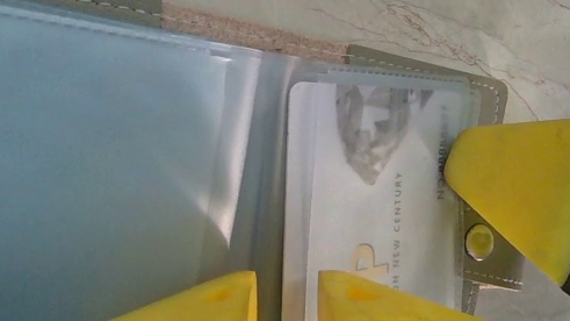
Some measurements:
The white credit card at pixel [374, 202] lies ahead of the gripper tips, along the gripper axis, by 0.021 meters.
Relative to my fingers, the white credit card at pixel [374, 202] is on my right.
